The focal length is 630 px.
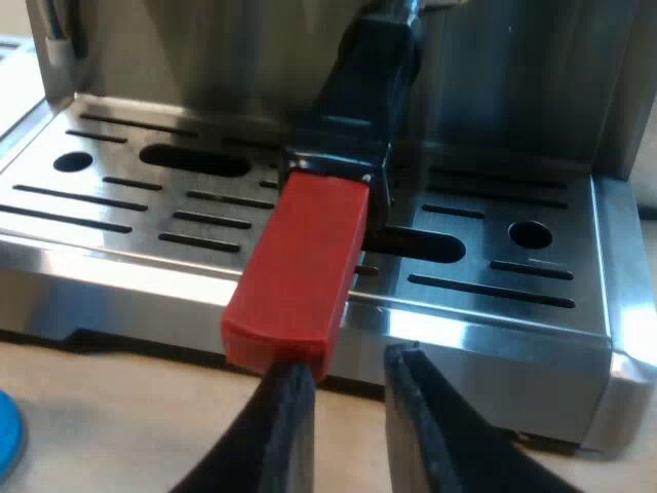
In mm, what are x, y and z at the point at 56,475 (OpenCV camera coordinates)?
(-113, 87, 254)

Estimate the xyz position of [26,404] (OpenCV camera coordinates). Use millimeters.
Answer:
(-136, 64, 277)

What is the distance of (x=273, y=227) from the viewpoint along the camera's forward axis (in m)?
0.14

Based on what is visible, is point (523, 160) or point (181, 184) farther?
point (523, 160)

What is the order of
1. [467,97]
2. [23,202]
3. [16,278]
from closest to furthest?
1. [16,278]
2. [23,202]
3. [467,97]

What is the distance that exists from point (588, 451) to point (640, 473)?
21 mm

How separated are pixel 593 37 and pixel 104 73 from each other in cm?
24.7

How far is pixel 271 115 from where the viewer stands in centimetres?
33.9

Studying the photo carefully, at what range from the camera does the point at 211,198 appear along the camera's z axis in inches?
11.66

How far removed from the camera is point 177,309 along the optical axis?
25.9 centimetres

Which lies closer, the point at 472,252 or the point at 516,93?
the point at 472,252

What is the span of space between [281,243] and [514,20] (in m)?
0.20

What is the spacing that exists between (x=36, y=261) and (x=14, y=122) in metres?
0.12

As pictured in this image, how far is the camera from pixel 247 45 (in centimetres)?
31.6

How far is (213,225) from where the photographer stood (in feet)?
0.92

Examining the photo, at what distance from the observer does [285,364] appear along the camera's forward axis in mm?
107

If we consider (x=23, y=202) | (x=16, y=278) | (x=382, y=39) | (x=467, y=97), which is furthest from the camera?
(x=467, y=97)

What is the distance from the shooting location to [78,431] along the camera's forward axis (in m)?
0.27

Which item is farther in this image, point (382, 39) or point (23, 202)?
point (23, 202)

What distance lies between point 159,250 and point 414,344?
0.12 m

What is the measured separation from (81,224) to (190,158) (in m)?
0.07

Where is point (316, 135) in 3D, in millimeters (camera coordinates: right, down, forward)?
(-5, -29, 151)

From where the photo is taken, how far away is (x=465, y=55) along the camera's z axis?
0.30 meters
